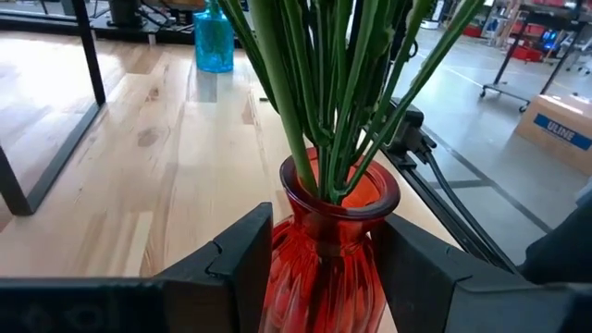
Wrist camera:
Please report the left/right offset of the black frame rail located at <23, 203> from the gripper. -> left by 7.4 inches
How far in front of the tool tip does the black frame rail located at <23, 203> sit along the gripper's axis, ignoring sideways offset? -> 3.0 inches
What's the distance from my viewpoint to the red vase located at <326, 295>? -> 3.8 inches
